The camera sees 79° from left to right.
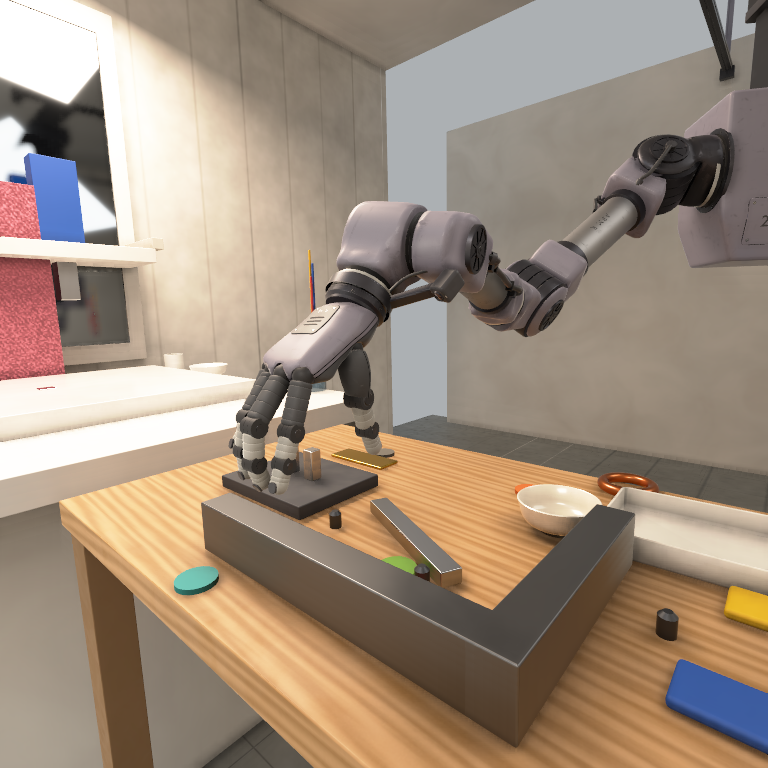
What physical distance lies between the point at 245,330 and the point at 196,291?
0.305 metres

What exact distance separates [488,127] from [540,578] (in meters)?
4.150

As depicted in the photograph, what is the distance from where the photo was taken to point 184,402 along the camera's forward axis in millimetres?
1180

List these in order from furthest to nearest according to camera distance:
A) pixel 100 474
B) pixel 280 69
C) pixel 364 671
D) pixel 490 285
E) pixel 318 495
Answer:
pixel 280 69 → pixel 100 474 → pixel 318 495 → pixel 490 285 → pixel 364 671

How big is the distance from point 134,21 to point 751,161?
7.237 feet

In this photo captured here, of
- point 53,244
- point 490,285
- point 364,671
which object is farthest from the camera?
point 53,244

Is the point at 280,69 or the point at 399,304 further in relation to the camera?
the point at 280,69

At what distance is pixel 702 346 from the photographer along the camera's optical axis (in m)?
3.027

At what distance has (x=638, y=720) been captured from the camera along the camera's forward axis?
31.5cm

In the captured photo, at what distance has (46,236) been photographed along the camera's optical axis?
1.529 metres

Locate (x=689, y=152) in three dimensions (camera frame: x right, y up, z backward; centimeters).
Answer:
(48.3, 36.6, -73.3)

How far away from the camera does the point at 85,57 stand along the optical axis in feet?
5.611

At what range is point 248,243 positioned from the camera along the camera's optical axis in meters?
2.298

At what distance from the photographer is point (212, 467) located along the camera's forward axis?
854mm

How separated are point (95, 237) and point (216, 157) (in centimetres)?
68.5

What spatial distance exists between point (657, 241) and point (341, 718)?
11.691 ft

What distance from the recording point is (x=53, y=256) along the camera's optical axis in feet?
4.837

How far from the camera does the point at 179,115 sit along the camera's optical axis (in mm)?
1997

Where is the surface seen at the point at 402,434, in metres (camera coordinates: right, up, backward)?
(0.162, -0.441, -4.051)

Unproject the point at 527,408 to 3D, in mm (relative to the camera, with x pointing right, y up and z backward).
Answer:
(1204, -206, -3890)

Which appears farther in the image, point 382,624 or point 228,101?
point 228,101

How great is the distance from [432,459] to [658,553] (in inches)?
16.94

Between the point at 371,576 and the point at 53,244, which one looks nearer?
the point at 371,576
